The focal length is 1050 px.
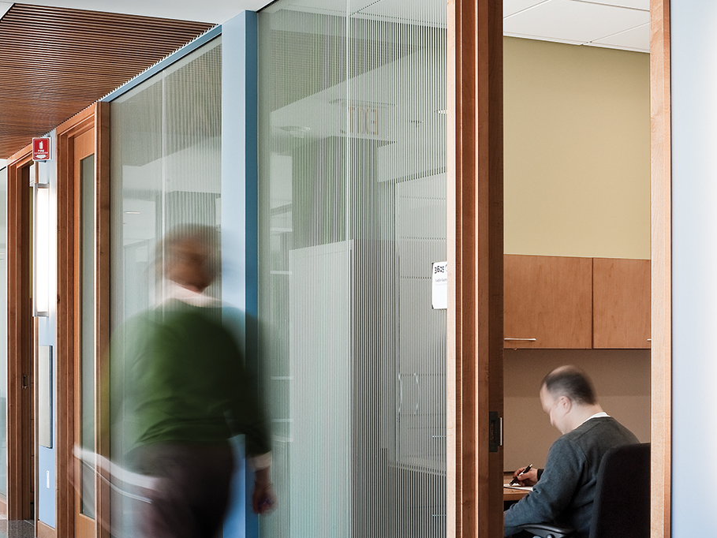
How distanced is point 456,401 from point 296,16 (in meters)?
2.08

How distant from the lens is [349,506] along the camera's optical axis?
162 inches

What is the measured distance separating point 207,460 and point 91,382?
427 cm

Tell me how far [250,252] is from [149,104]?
1.83m

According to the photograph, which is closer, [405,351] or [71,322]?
[405,351]

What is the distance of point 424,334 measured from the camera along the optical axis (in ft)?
11.9

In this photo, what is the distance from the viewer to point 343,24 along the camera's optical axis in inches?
165

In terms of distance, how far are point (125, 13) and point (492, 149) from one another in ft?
7.97

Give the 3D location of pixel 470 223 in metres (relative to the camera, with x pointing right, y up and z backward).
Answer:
(0.35, 0.14, -3.27)

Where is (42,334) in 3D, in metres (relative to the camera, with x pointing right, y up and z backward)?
(-2.45, -0.50, -8.06)

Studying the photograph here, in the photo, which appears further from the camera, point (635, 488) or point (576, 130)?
point (576, 130)

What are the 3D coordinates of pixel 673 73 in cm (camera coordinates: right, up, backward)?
(72, 45, -242)

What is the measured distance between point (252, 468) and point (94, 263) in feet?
13.2

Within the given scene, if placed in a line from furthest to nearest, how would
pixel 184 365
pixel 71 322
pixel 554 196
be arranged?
pixel 71 322, pixel 554 196, pixel 184 365

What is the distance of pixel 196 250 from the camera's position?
3549mm

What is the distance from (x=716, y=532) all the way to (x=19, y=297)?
766cm

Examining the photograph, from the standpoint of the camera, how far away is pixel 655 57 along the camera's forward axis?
246cm

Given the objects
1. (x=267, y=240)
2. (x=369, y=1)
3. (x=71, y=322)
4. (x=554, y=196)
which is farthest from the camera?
(x=71, y=322)

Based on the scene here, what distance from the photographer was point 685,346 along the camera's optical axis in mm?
2372

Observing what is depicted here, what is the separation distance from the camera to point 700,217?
233 centimetres

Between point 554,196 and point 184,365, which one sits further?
point 554,196

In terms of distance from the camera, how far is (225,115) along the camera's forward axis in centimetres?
515

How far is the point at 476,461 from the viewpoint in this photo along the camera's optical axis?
10.6 feet
